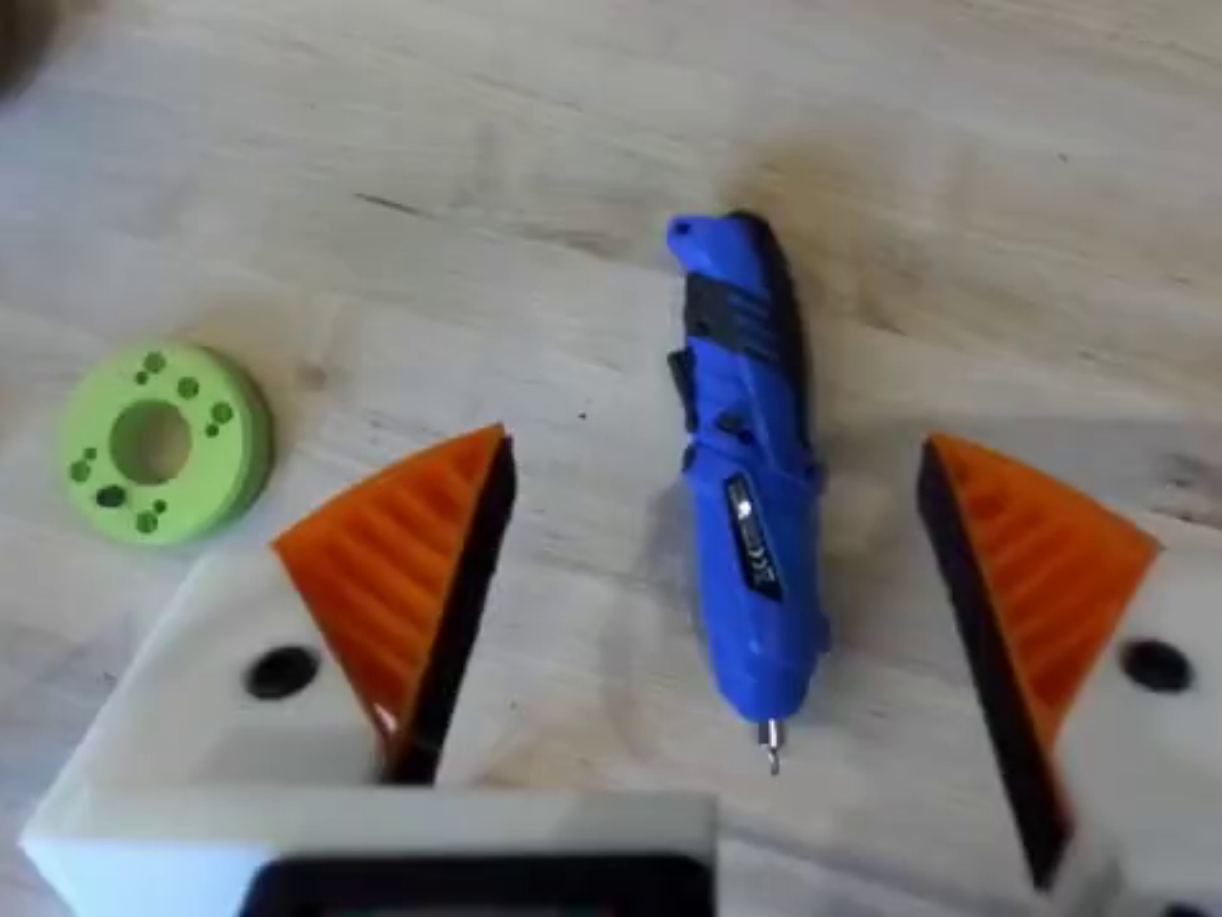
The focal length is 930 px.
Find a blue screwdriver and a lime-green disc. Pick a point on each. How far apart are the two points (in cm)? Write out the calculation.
Blue screwdriver: pixel (752, 472), depth ≈ 36.0 cm
Lime-green disc: pixel (164, 424), depth ≈ 41.9 cm
Gap across the image ≈ 26.2 cm
Depth gap = 41.9 - 36.0 = 5.9 cm
Distance = √(gap across the image² + depth gap²) = √(26.2² + 5.9²) = 26.9 cm
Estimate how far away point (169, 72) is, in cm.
43.2
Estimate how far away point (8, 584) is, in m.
0.426
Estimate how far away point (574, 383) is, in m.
0.409
